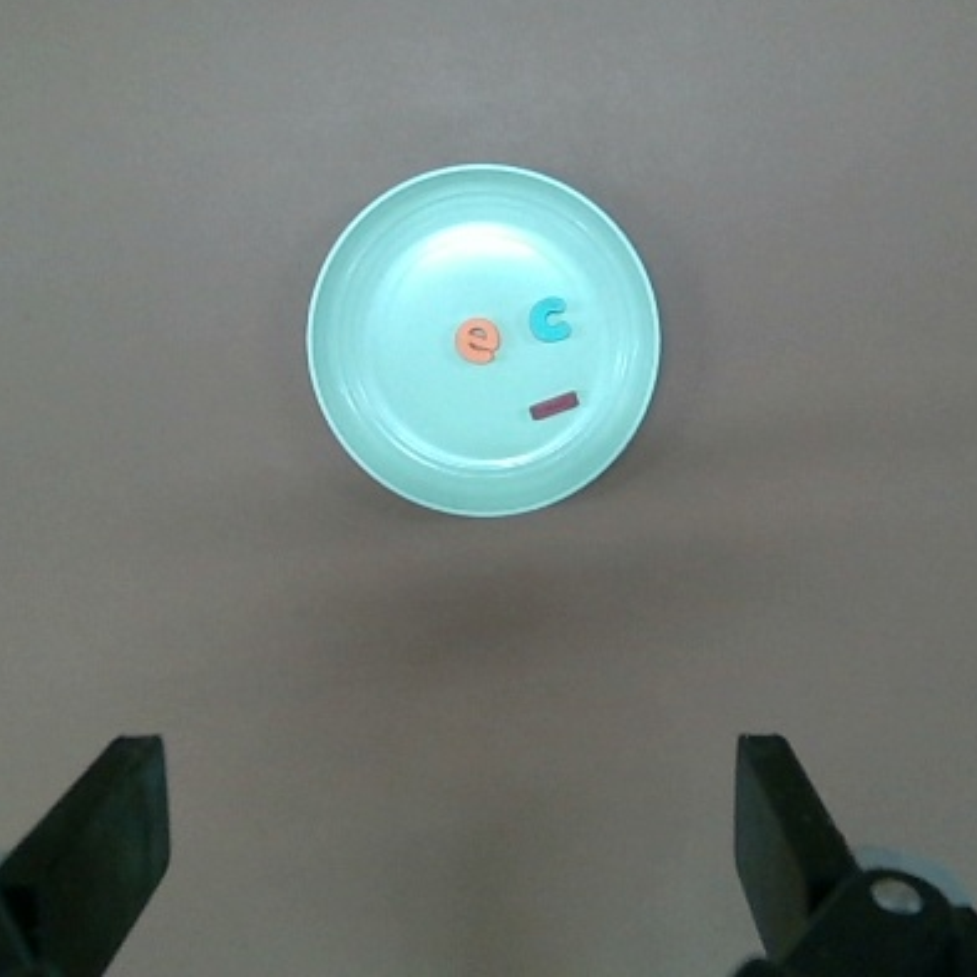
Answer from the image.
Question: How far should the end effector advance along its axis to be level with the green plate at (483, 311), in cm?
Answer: It's 39.8 centimetres.

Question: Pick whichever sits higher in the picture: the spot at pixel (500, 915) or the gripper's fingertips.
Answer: In the picture, the gripper's fingertips appear higher than the spot at pixel (500, 915).

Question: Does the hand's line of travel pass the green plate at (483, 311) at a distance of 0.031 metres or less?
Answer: No

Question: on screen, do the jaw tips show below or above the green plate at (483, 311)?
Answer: The jaw tips appear below the green plate at (483, 311) in the picture.

